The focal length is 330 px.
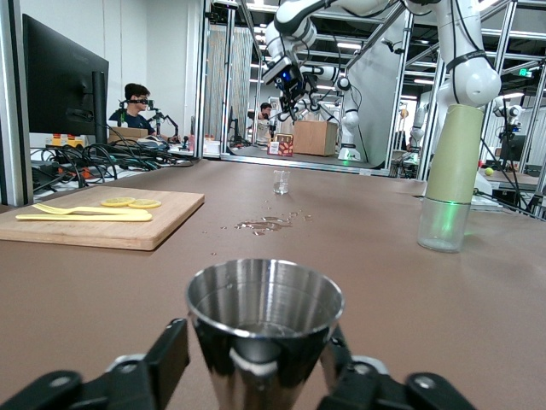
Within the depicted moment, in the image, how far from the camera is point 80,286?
0.32 m

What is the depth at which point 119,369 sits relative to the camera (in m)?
0.11

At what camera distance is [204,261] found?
0.41 metres

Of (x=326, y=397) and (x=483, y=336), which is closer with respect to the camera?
(x=326, y=397)

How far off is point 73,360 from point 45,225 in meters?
0.28

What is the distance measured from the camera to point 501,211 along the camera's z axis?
1016 millimetres

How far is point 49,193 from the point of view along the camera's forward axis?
0.69 meters

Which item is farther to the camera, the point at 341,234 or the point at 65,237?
the point at 341,234

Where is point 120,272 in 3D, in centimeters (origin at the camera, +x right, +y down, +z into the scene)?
(-17.0, 7.1, 36.1)

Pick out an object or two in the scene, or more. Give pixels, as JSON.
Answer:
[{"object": "metal cup", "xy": [265, 329]}]

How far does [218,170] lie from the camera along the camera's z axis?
1391 mm

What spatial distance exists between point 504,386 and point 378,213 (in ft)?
1.93

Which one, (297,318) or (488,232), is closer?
(297,318)

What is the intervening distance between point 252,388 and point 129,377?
41 mm

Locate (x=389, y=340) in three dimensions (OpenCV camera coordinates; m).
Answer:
(0.098, 0.114, 0.285)

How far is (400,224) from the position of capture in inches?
28.66

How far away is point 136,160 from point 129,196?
0.66 meters

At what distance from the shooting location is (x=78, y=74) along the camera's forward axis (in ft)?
3.78
